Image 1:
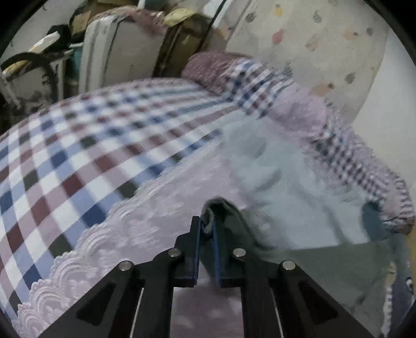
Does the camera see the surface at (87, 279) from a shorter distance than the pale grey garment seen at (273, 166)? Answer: Yes.
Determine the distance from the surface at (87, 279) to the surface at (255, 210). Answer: 229 millimetres.
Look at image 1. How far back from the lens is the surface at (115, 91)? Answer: 325 millimetres.
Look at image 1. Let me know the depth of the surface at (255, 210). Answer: 231 millimetres.
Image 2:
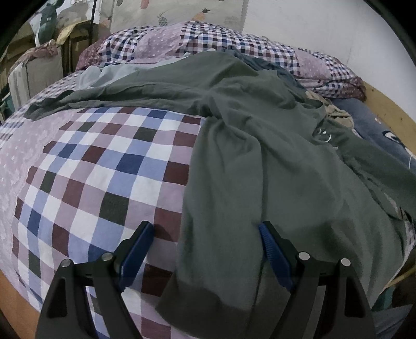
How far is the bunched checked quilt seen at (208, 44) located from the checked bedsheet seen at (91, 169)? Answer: 804 millimetres.
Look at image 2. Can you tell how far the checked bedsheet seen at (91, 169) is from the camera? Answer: 133 millimetres.
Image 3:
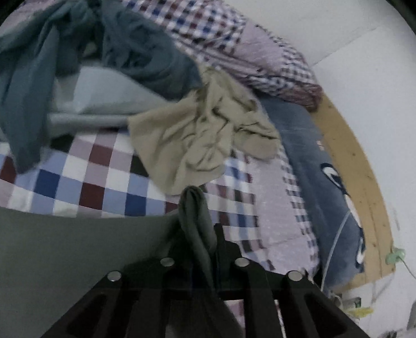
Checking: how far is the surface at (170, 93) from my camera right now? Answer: 257 millimetres.
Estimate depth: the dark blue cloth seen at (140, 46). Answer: 201 millimetres.
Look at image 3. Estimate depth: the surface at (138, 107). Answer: 201 millimetres.
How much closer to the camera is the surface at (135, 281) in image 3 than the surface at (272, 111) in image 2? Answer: 198 millimetres.
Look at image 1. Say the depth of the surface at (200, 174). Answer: 241 millimetres.
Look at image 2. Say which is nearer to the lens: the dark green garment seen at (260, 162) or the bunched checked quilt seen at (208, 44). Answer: The dark green garment.
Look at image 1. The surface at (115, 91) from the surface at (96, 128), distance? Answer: 193 millimetres.
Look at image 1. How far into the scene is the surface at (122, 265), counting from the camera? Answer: 61 millimetres.
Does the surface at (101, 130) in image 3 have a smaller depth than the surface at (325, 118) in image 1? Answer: Yes.
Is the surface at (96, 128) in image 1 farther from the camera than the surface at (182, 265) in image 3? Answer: Yes.
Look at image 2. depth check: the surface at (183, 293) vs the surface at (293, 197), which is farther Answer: The surface at (293, 197).
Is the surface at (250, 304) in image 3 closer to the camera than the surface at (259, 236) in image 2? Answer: Yes.
